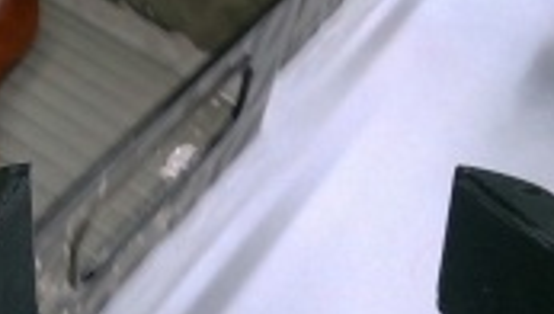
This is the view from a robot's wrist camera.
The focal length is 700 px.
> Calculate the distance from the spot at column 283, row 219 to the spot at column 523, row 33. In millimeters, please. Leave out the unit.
173
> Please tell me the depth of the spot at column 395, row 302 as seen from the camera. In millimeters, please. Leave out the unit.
240
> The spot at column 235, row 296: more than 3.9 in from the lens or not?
yes
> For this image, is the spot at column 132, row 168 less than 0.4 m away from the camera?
yes
